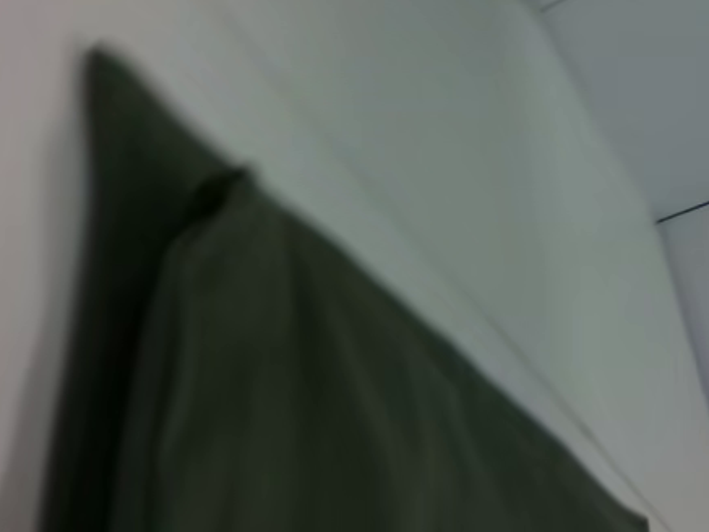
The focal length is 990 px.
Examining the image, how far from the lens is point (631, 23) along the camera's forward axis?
108.3 cm

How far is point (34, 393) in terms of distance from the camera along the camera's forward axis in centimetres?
23.3

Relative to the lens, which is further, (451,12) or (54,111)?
(451,12)

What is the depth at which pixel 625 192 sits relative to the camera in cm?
110.2

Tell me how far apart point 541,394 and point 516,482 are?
4.00 inches

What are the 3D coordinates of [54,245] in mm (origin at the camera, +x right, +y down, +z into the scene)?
(-76, -5, 255)

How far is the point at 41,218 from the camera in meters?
0.254

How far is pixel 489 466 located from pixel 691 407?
0.627 m

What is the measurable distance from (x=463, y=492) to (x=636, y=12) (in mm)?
797

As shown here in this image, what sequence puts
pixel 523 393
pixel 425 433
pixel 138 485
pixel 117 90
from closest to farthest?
pixel 138 485 < pixel 117 90 < pixel 425 433 < pixel 523 393

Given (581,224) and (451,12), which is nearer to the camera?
(451,12)

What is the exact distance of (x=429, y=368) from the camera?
431 mm

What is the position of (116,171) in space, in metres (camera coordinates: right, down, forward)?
(-0.068, -0.027, 0.285)

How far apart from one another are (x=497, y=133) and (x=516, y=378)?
0.675 ft

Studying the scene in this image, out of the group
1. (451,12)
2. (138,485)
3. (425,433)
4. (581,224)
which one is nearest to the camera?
(138,485)

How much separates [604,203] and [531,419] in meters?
0.471

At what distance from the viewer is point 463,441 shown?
0.437 meters

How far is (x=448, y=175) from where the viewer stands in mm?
557

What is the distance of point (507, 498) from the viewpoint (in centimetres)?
46.5

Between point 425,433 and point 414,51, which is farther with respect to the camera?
point 414,51

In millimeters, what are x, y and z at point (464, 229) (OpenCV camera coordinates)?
(62, -20, 552)

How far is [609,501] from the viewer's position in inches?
24.80
